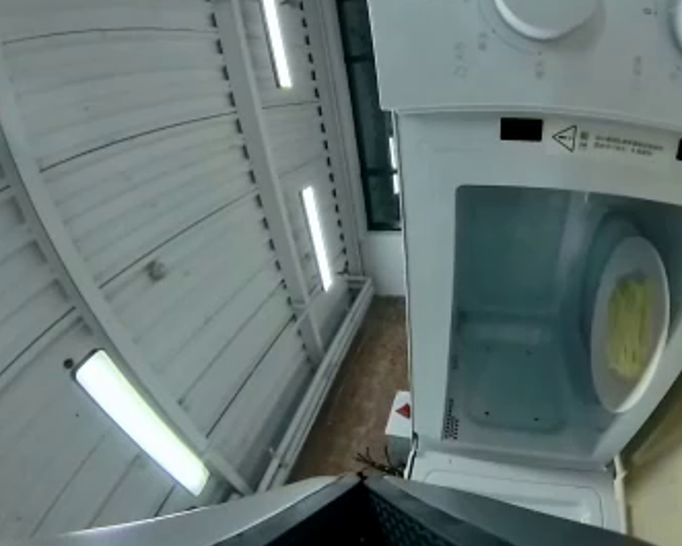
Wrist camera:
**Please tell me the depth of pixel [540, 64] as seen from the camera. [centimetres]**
Looks like 10.8 centimetres.

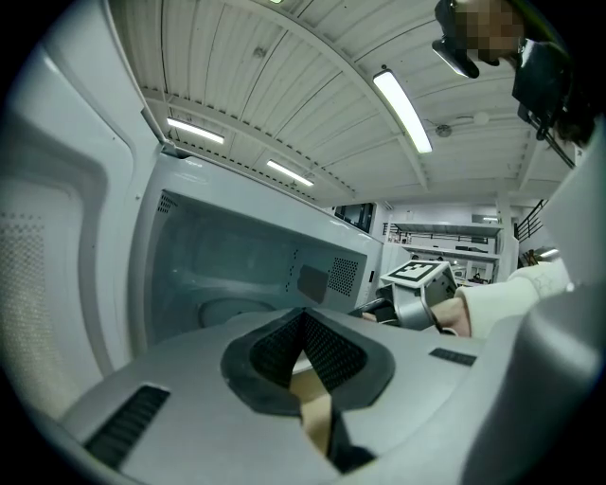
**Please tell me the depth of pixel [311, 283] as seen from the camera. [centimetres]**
Looks like 33.8 centimetres.

